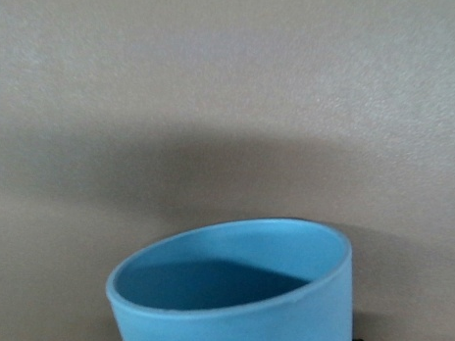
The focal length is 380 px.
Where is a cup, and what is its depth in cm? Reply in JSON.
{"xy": [232, 311], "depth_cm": 9.5}
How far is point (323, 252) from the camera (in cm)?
14.2
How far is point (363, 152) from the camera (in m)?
0.142
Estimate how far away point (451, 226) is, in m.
0.145
